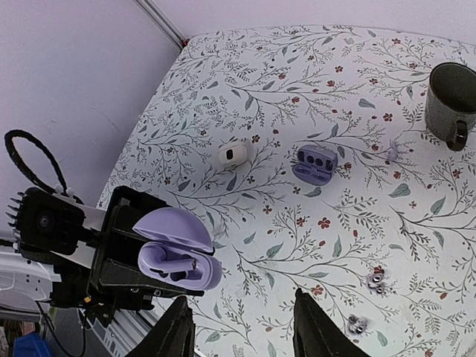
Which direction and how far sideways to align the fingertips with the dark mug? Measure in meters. Right by 0.262 m
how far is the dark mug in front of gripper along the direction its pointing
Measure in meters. Approximately 0.180 m
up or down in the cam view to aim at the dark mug Up
